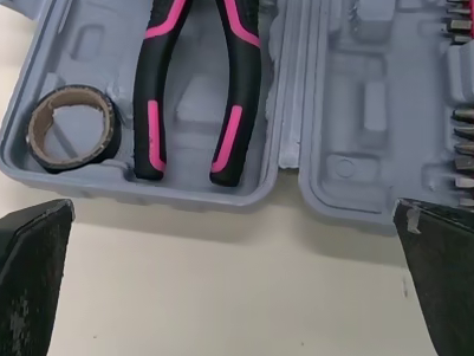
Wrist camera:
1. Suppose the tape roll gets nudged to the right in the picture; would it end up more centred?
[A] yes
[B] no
A
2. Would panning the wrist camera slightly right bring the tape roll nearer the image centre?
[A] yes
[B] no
B
